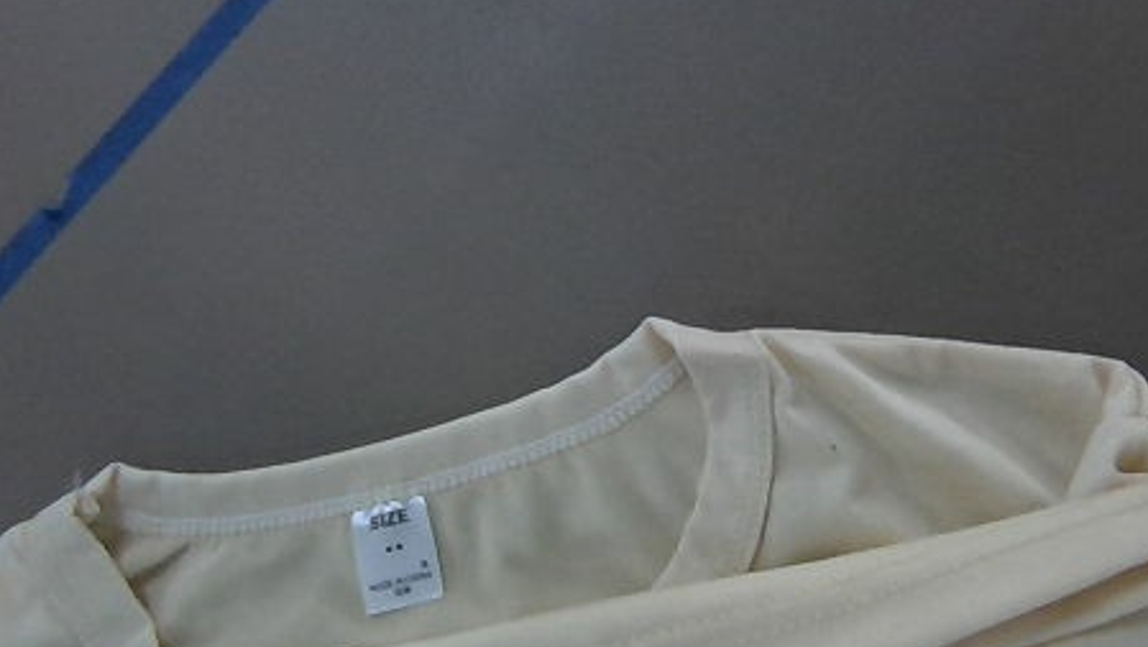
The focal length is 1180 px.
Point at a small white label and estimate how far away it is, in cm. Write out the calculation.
Pixel: (397, 558)
Edges: (386, 505), (406, 605)
Span in pixels = √((406 - 386)² + (605 - 505)²) = 102 px
Real span ≈ 2.6 cm
Depth = focal length · real span / span in pixels = 1180 · 2.6 / 102 = 30.1 cm
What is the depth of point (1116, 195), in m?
0.28
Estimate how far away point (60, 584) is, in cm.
30.6
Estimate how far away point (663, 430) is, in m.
0.29
